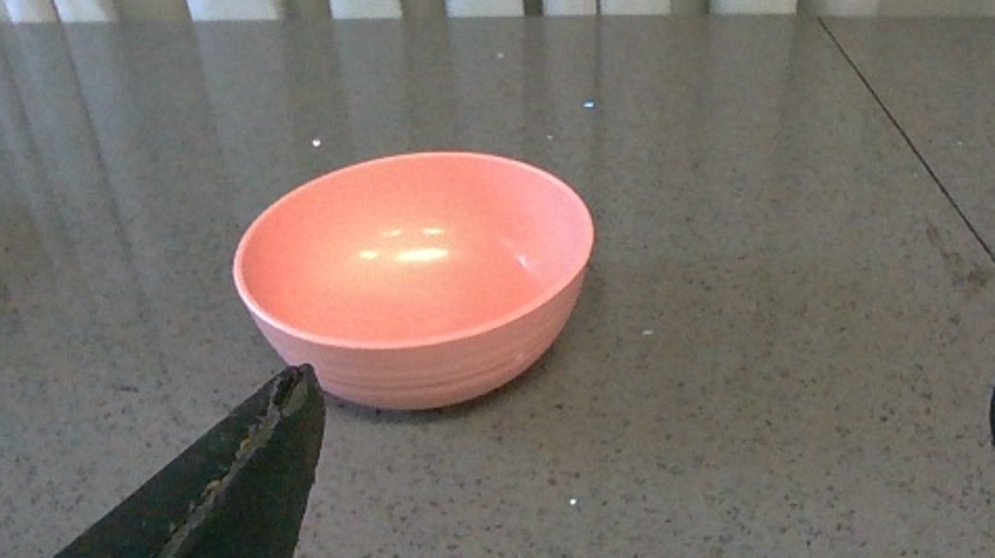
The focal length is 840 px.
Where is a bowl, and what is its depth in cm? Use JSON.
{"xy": [408, 274], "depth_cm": 37.7}
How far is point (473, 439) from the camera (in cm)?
30.3
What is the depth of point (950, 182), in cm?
45.9
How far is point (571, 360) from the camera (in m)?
0.34
